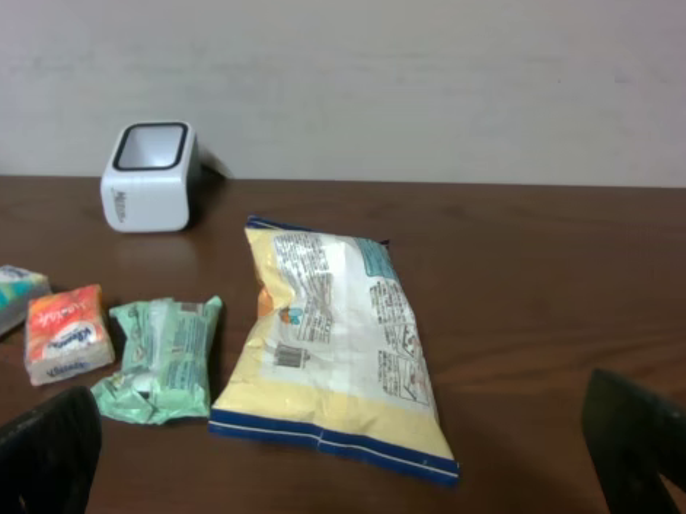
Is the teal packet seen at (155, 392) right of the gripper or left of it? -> Left
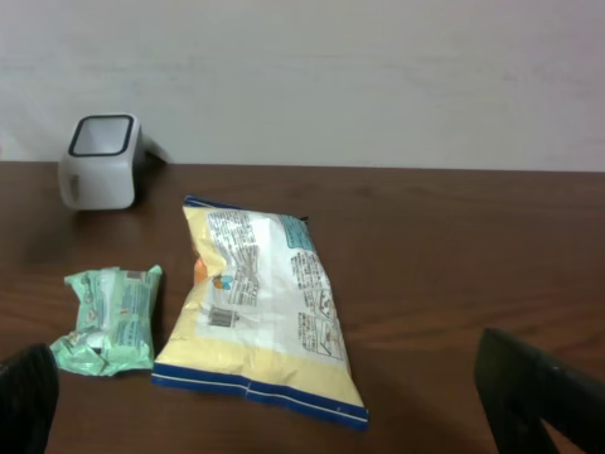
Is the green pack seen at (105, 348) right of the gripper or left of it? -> Left
